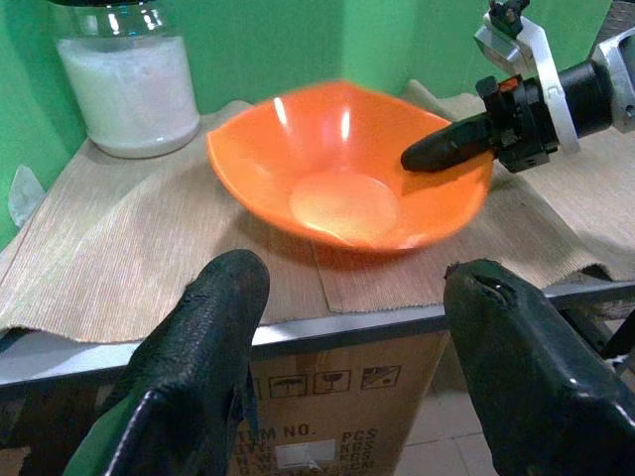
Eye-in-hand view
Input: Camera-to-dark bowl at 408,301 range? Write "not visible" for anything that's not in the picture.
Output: not visible
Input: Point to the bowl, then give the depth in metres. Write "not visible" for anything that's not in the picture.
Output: 347,178, 0.35 m
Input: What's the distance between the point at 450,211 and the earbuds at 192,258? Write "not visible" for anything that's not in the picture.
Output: not visible
